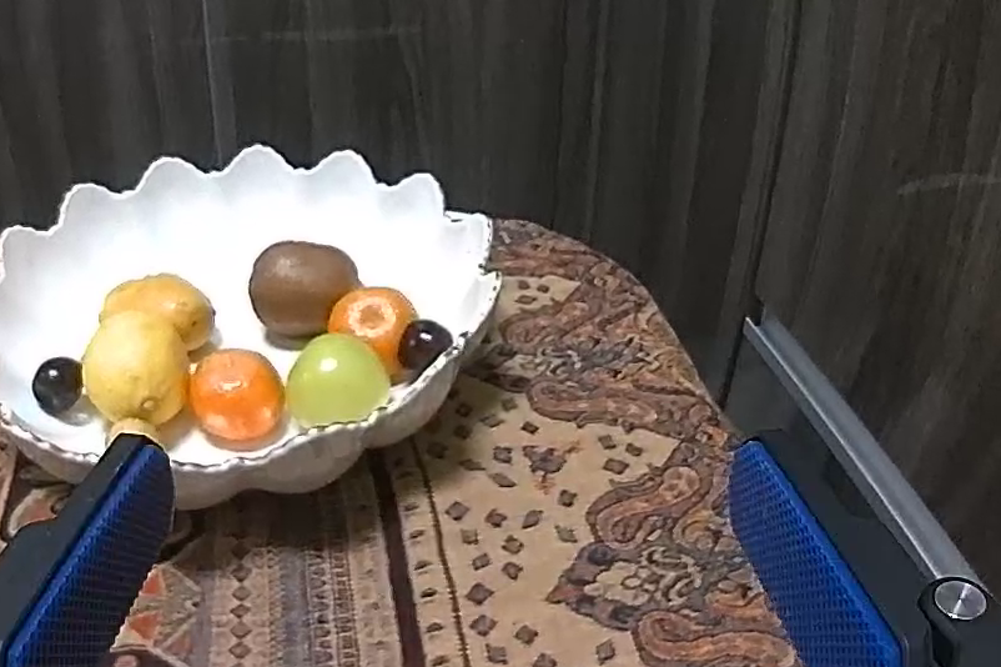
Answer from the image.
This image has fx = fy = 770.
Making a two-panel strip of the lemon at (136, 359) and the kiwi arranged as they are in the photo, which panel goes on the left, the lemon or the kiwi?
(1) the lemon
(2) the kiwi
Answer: 1
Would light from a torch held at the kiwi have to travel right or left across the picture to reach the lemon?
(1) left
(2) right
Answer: 1
